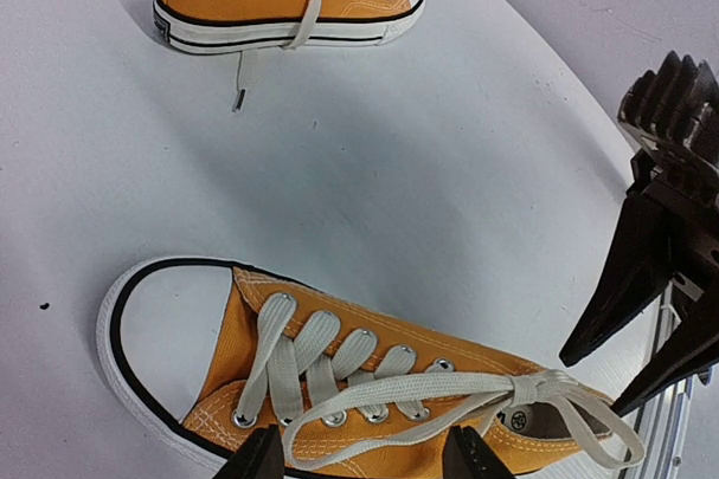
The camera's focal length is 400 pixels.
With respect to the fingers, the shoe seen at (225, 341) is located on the left.
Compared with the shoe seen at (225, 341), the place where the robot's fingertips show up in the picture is lower.
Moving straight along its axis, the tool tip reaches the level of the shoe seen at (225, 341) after 4.2 cm.
